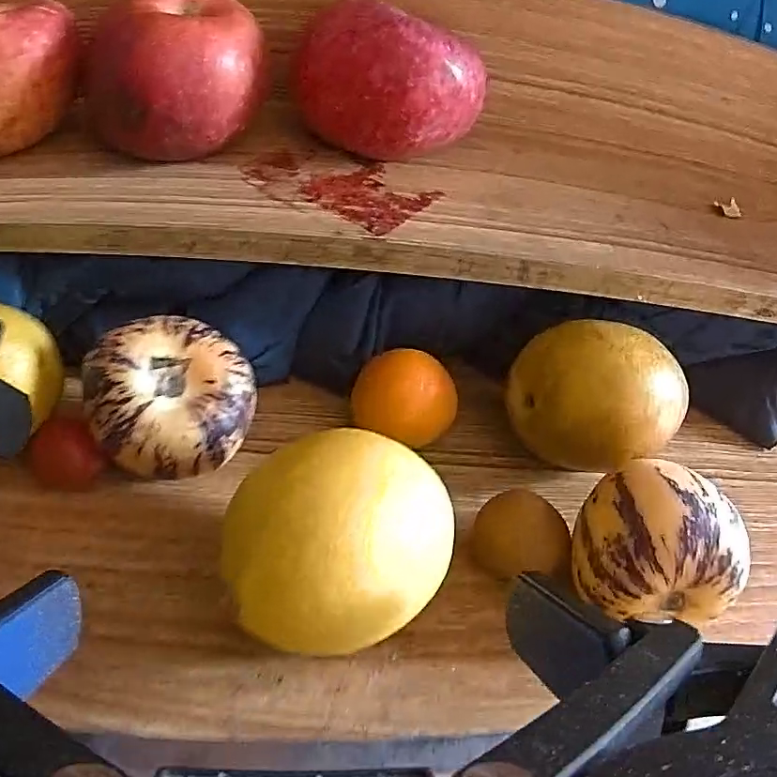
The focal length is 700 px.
1. To set a cup down as far from the lemon at (27, 358) as possible, which side of the image should it go on, right or left?
right
2. Which direction, as seen by the camera, would carry the lemon at (27, 358) toward the small orange at (403, 396) rather than away from it: left or right?
right
3. If the photo is cropped starting at the upper edge, would the large round yellow fruit at (340, 527) be removed before the lemon at (27, 358)?
no
